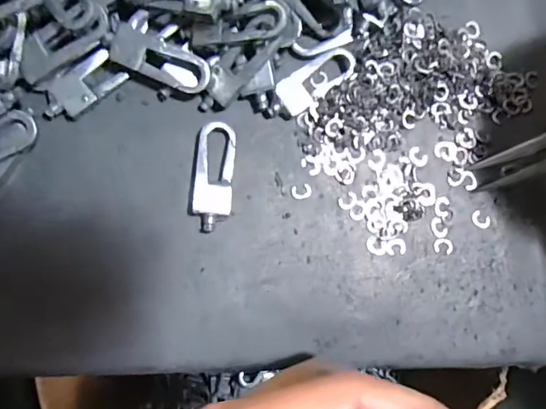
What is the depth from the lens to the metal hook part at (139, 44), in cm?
18.1
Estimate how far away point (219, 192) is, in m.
0.184
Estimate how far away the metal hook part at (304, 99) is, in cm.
19.8
